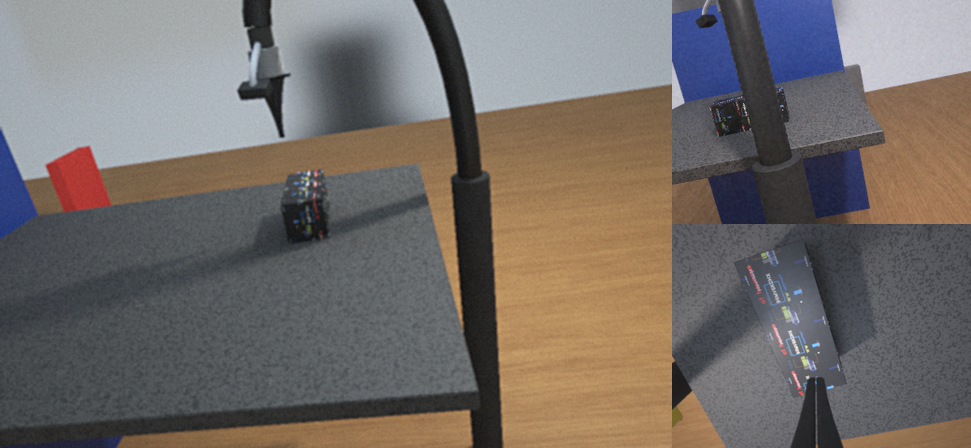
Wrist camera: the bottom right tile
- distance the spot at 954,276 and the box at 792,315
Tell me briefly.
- Estimated: 28.6 centimeters.
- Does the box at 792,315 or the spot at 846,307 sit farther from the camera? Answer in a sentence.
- My answer is the spot at 846,307.
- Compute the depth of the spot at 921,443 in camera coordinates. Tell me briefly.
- Close to 167.3 centimeters.
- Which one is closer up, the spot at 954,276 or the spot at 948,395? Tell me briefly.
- Going with the spot at 954,276.
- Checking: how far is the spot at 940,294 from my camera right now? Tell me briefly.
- Estimated at 30.1 centimeters.
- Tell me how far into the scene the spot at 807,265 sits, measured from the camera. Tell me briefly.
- 19.7 centimeters.
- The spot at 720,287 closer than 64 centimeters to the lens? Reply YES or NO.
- YES
